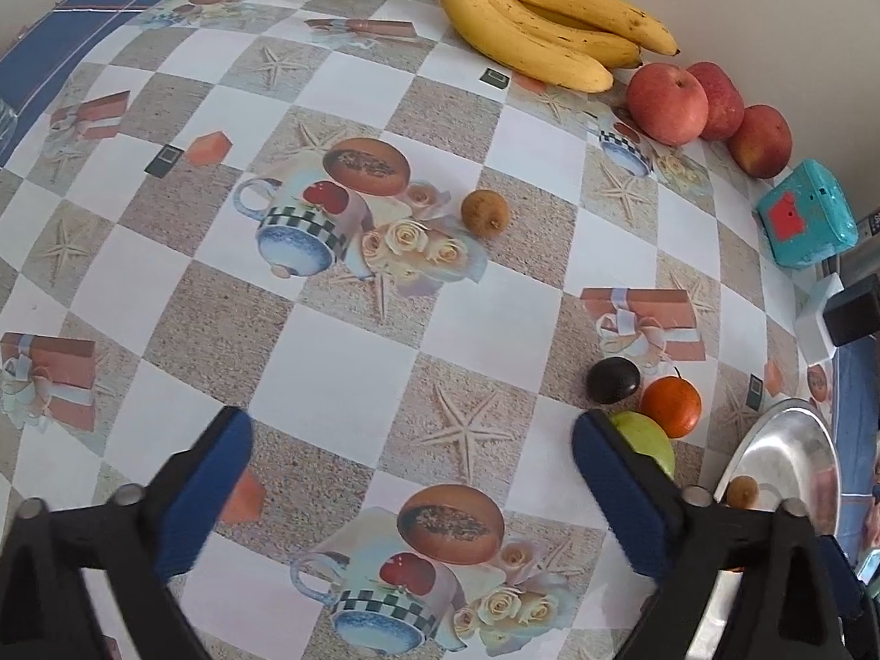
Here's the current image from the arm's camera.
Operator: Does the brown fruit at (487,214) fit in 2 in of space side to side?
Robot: yep
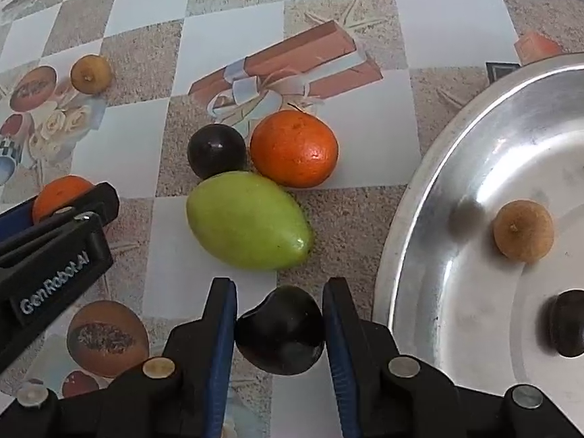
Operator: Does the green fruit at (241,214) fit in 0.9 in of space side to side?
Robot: nope
